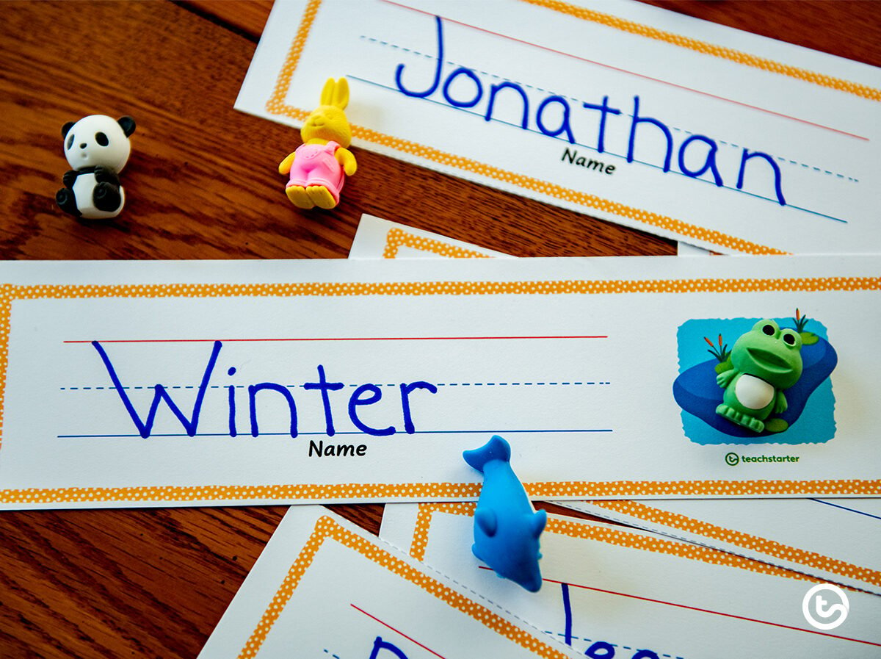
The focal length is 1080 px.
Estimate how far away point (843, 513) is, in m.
0.303
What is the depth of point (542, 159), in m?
0.324
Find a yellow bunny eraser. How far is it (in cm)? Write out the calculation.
Position in the image: (321, 151)
Endpoints: (307, 208), (341, 78)
Span in pixels = √((341 - 307)² + (208 - 78)²) = 134 px
True span ≈ 3.9 cm
Depth = focal length · true span / span in pixels = 1080 · 3.9 / 134 = 31.4 cm
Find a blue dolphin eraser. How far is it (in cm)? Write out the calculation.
Position in the image: (506, 518)
Endpoints: (486, 442), (528, 591)
Span in pixels = √((528 - 486)² + (591 - 442)²) = 155 px
True span ≈ 4.1 cm
Depth = focal length · true span / span in pixels = 1080 · 4.1 / 155 = 28.6 cm
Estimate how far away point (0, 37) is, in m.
0.330
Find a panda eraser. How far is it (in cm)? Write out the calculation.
Position in the image: (95, 166)
Endpoints: (86, 217), (104, 114)
Span in pixels = √((104 - 86)² + (217 - 114)²) = 105 px
True span ≈ 3.0 cm
Depth = focal length · true span / span in pixels = 1080 · 3.0 / 105 = 30.9 cm
